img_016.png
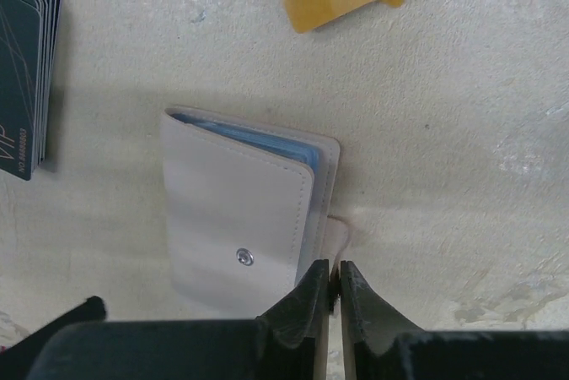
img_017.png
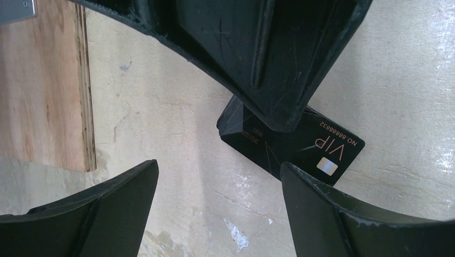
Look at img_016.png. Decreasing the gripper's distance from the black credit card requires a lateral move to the left.
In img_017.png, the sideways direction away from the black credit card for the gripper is left.
